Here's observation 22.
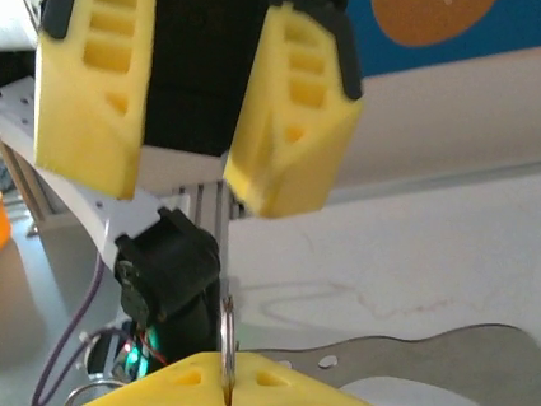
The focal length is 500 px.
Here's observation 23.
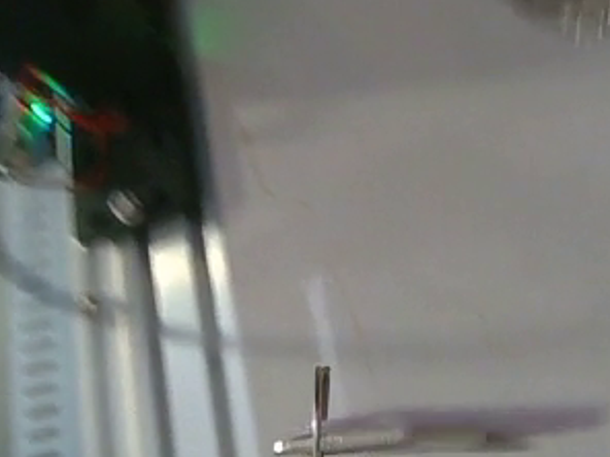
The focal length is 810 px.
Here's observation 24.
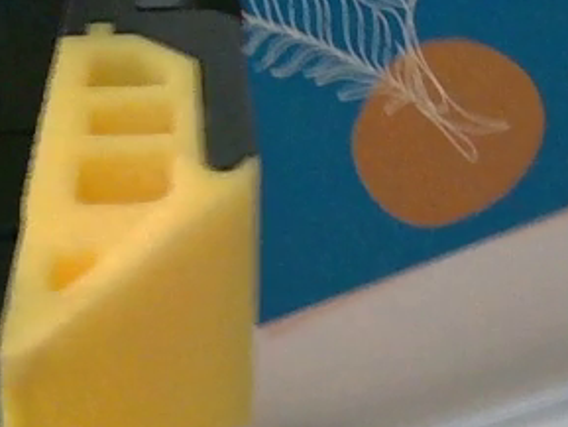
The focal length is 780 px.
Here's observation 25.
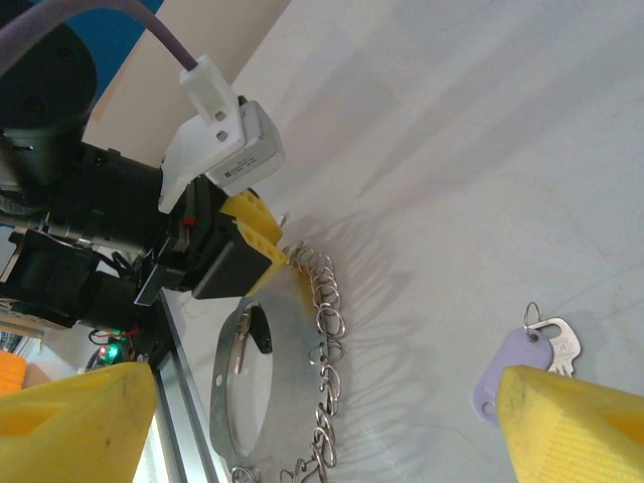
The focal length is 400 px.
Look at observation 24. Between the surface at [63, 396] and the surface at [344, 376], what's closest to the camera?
The surface at [63, 396]
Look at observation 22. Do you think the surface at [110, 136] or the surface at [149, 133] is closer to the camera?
The surface at [110, 136]
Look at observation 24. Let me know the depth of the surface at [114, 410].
About 2.8 inches
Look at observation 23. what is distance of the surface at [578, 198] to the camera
About 12.5 inches
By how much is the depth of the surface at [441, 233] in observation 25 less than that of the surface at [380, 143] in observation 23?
4.5 inches
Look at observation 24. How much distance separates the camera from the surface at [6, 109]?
About 5.1 inches
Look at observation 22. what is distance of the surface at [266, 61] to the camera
About 5.1 inches
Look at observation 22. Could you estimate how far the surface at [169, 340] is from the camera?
About 17.6 inches
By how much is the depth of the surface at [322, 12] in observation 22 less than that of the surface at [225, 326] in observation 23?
8.6 inches
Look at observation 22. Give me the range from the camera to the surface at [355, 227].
About 24.9 inches
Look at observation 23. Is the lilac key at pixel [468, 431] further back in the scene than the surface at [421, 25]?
No
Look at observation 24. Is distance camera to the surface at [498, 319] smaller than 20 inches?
No
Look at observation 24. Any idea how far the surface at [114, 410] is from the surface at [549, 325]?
About 29.7 inches
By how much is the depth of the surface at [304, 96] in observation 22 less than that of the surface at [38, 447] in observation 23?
10.2 inches
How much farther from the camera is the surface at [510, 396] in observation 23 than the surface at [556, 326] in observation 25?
5.0 inches
